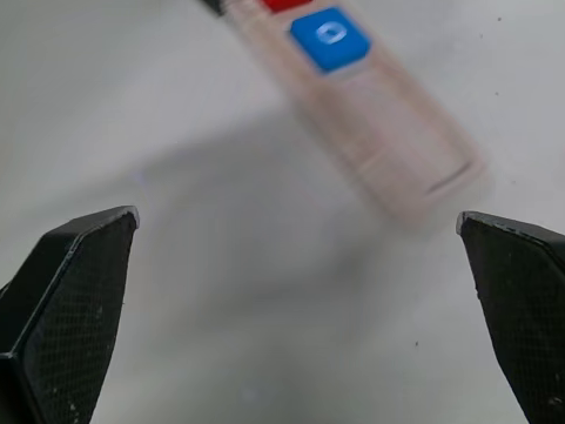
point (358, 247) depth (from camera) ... 8.3 inches
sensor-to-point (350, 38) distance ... 10.2 inches
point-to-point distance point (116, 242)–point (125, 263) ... 0.3 inches
